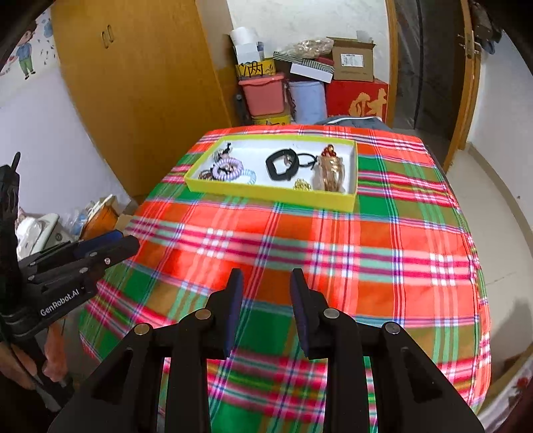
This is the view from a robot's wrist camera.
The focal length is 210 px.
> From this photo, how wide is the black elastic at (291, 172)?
54 mm
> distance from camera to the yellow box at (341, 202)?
255 mm
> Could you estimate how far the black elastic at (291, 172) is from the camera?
313 mm
